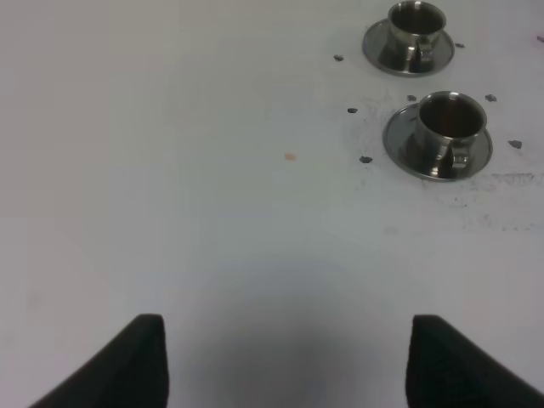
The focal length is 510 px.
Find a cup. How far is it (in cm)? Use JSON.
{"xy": [450, 121], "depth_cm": 45.6}
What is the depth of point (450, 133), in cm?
45.6
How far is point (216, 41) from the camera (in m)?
0.561
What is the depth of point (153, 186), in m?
0.450
